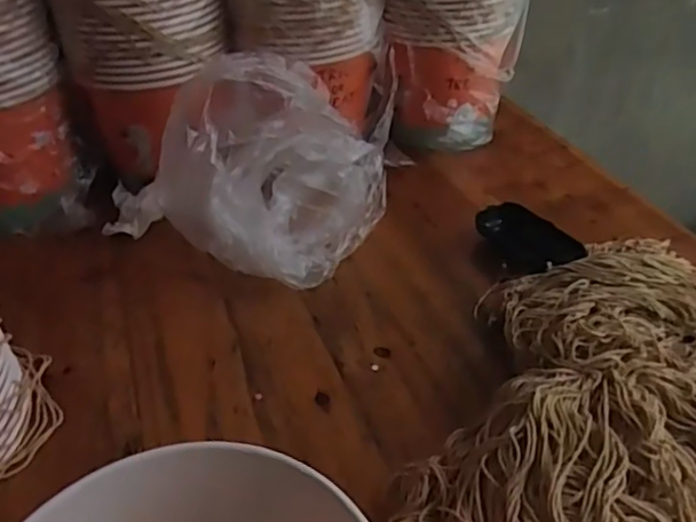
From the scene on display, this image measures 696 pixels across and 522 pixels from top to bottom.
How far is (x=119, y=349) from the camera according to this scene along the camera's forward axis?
1.726 ft

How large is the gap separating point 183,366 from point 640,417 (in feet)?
1.063

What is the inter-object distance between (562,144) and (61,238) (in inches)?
22.05

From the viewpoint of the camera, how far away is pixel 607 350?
40.9 cm

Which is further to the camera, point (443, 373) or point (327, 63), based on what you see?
point (327, 63)

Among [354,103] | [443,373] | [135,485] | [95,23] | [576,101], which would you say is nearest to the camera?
[135,485]

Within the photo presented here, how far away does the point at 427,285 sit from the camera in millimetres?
575

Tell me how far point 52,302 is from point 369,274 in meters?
0.277

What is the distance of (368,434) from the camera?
45.6 centimetres

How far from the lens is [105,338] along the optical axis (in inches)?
21.16

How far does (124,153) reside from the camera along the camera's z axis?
0.654 metres

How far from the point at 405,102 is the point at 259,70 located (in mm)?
231

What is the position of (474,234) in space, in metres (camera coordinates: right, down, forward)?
(0.120, -0.026, 0.620)

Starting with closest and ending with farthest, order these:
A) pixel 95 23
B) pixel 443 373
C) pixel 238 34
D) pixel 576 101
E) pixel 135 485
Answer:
pixel 135 485
pixel 443 373
pixel 95 23
pixel 238 34
pixel 576 101

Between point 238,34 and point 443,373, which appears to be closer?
point 443,373

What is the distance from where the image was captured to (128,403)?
1.573ft

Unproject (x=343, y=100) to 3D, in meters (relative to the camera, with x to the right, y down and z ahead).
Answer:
(-0.004, -0.172, 0.698)

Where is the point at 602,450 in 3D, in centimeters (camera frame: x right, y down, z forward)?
(14.0, 10.4, 35.8)

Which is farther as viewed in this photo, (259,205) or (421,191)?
(421,191)

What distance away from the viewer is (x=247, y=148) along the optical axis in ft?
1.898

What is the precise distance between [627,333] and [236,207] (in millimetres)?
321

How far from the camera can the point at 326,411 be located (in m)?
0.473

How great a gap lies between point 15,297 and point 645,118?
0.903 meters
